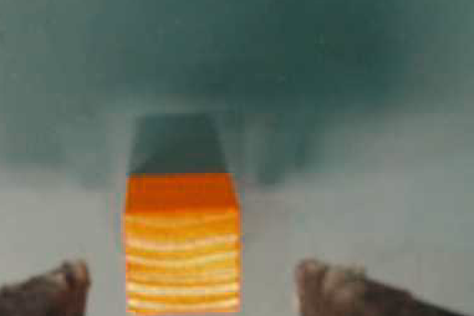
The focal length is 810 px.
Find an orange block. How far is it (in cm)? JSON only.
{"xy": [181, 217], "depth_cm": 17.0}
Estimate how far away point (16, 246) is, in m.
0.19
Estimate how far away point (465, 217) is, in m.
0.19
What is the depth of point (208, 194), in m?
0.18
